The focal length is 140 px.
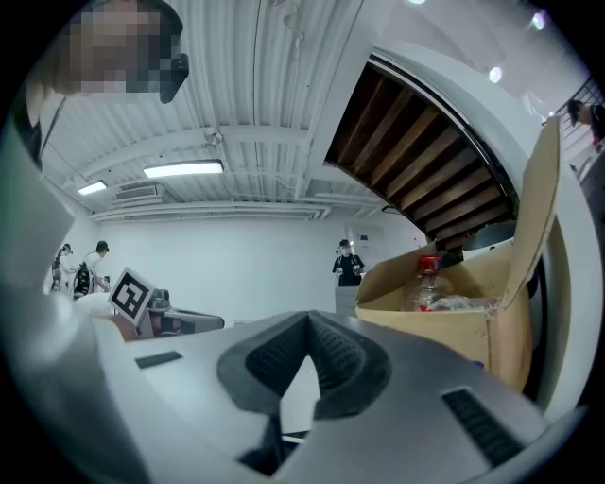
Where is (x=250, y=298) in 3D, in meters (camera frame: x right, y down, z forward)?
(-1.016, 1.010, 2.321)

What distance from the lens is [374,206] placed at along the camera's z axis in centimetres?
283.4

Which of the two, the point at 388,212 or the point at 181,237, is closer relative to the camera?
the point at 181,237

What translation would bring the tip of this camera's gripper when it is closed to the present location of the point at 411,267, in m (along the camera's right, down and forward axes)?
(0.519, 0.079, 0.498)

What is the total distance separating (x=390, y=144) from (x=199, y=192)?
3.244 meters

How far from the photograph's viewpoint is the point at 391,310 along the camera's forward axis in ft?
2.086

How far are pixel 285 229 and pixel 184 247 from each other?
2134mm

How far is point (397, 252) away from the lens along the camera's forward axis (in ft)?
10.375

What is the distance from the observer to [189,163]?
1290 mm

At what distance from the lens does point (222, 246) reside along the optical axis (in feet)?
8.266

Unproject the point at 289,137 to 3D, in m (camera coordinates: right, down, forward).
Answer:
(-0.200, -1.170, 1.393)

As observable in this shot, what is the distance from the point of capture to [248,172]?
1.805m

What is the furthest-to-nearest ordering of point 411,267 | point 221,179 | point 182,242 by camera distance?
point 182,242
point 221,179
point 411,267

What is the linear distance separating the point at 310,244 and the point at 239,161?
1.949 metres

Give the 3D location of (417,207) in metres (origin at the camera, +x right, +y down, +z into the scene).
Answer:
(1.613, -0.496, 1.762)

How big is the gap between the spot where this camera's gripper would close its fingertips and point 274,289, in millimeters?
2555

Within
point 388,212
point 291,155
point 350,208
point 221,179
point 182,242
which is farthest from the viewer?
point 350,208

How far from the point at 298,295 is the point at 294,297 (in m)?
0.077

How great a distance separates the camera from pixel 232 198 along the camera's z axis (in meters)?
2.221

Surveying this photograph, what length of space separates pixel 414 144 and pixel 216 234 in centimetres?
338.6

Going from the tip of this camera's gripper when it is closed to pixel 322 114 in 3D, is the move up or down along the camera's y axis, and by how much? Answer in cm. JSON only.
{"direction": "up", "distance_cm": 128.1}

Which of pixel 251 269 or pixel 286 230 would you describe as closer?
pixel 251 269

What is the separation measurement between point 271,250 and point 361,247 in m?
1.910

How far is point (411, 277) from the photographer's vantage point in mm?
661

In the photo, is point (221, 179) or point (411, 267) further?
point (221, 179)

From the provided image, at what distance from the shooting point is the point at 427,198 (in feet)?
5.114

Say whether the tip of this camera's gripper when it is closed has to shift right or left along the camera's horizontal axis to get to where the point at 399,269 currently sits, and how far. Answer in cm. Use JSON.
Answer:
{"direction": "right", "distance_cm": 41.1}
